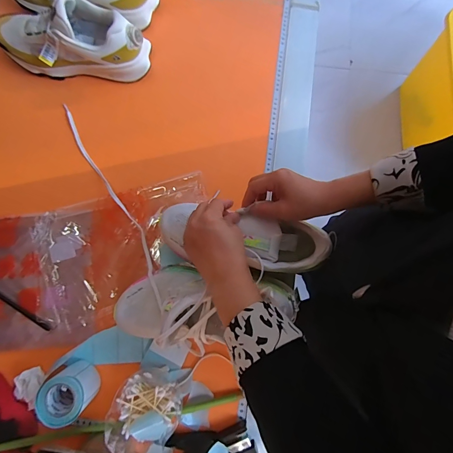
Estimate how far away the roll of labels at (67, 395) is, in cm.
47.0
